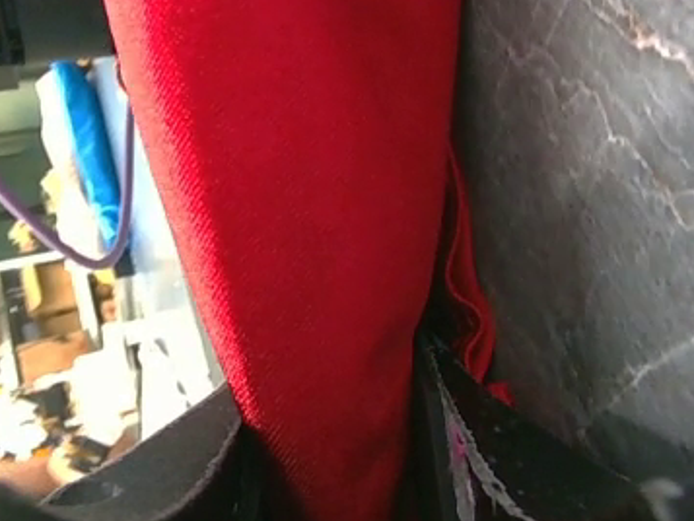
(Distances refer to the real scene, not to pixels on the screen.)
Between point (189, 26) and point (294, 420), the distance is 5.4 centimetres.
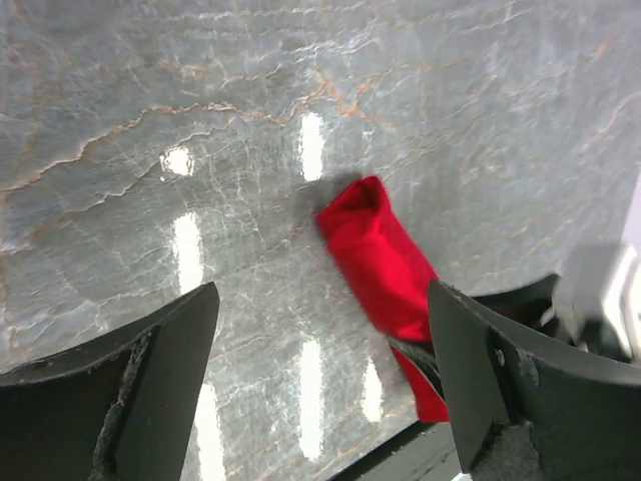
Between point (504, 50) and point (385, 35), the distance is 13.7 centimetres.
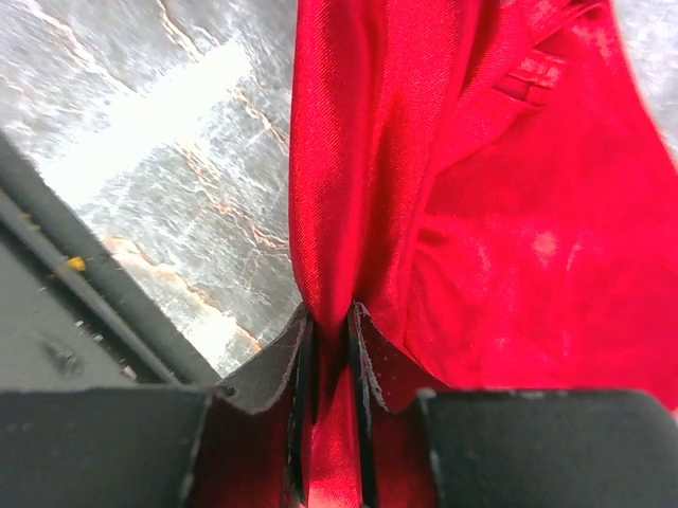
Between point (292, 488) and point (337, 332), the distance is 6.2 centimetres.
